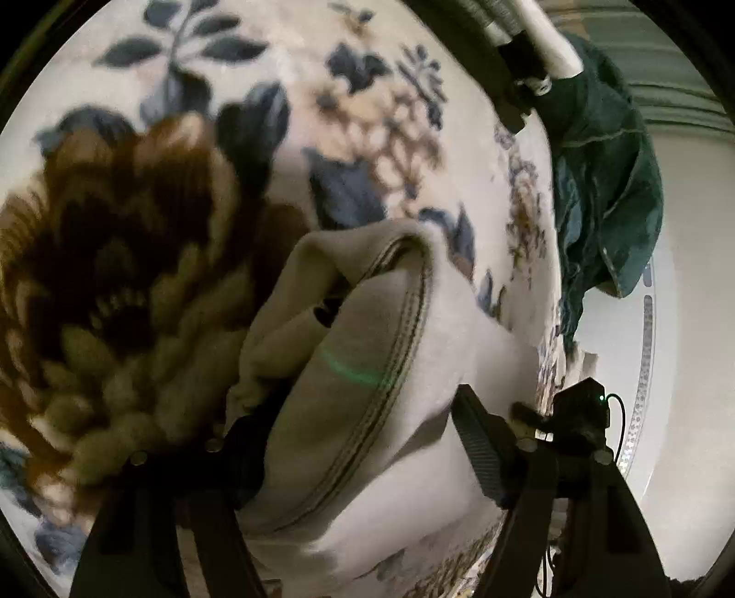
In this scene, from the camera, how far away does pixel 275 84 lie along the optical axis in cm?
8.3

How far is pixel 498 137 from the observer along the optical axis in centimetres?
24.0

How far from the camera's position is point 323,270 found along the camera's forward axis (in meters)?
0.088

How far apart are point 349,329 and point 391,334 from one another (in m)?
0.011

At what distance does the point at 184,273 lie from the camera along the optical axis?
0.075 meters

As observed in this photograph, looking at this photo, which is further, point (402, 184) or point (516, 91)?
point (516, 91)

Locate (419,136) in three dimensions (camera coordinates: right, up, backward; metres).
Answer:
(0.031, 0.110, -0.150)

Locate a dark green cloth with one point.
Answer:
(606, 184)

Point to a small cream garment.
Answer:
[368, 391]

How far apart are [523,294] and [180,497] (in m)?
0.356

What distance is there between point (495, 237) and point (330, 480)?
0.241m

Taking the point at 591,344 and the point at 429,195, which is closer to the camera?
the point at 429,195

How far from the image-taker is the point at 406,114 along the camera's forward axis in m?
0.140

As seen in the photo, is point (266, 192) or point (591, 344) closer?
point (266, 192)

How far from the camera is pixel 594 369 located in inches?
25.47

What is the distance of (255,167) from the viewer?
0.087 metres

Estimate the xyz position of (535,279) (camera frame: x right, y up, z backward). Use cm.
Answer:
(23.0, 4.6, -34.2)

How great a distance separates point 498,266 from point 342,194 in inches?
7.23

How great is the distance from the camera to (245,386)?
8.4cm
